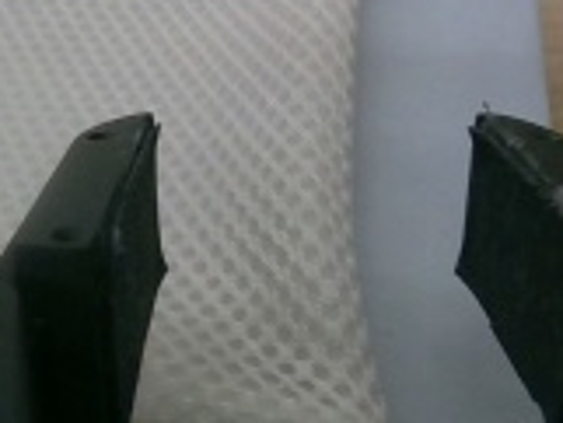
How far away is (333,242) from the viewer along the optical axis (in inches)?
5.32

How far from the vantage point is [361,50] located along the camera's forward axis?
0.163 m

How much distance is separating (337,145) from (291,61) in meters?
0.025

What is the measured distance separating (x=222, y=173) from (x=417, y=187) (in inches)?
1.50

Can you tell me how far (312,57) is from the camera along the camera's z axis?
0.522 ft

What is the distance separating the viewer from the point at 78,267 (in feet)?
0.230

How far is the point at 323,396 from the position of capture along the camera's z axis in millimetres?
122

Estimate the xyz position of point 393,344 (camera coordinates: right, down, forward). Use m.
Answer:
(0.019, 0.023, 0.133)

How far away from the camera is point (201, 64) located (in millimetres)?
167

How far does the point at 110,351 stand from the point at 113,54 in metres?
0.113

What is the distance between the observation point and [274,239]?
5.45 inches

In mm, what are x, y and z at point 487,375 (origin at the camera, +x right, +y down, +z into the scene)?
(34, 27, 128)

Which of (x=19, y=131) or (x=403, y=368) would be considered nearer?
(x=403, y=368)

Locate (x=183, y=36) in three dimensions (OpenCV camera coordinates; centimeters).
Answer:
(-2.3, -4.1, 17.3)

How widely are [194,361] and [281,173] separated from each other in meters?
0.039

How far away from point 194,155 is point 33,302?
8.7 cm

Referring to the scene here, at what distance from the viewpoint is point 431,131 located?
0.497ft

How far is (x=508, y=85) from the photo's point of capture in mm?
155

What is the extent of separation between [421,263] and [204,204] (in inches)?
1.67

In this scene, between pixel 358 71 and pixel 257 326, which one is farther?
pixel 358 71

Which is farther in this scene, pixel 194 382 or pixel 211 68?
pixel 211 68
